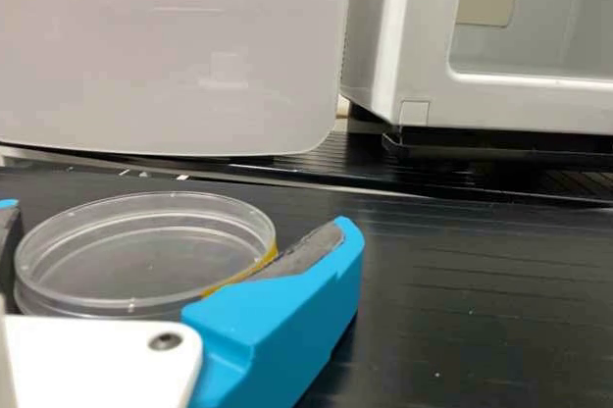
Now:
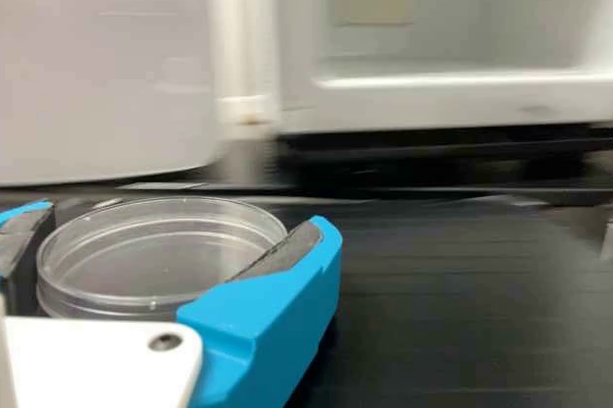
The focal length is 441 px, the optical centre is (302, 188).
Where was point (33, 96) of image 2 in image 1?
[156, 61]
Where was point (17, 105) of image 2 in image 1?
[139, 69]
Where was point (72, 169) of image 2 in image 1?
[182, 136]
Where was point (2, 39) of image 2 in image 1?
[133, 2]
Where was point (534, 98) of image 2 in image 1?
out of view
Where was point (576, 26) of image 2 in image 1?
out of view
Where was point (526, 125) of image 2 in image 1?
out of view
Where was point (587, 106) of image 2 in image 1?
out of view
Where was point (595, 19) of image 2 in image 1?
out of view
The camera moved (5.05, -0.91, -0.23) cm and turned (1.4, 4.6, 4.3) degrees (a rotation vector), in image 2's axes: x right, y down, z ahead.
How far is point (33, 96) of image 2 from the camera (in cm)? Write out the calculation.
In image 1: (156, 61)
Lens distortion: small
Corrected for the turn = (156, 61) rotated by (-1.4, -4.6, -4.3) degrees = (108, 82)
Disparity in x = 108 - 33 = 75 px
Pixels from centre = 108 - 302 = -194 px
Depth = (focal length * move right - pixels from centre * move ahead) / disparity = (441 * 5.05 - (-194) * (-0.23)) / 75 = (2227.05 - 44.62) / 75 = 2182.43 / 75 = 29.1 cm
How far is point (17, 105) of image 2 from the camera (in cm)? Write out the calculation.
In image 1: (139, 69)
Lens distortion: small
Corrected for the turn = (139, 69) rotated by (-1.4, -4.6, -4.3) degrees = (90, 91)
Disparity in x = 90 - 17 = 73 px
Pixels from centre = 90 - 302 = -212 px
Depth = (focal length * move right - pixels from centre * move ahead) / disparity = (441 * 5.05 - (-212) * (-0.23)) / 73 = (2227.05 - 48.76) / 73 = 2178.29 / 73 = 29.8 cm
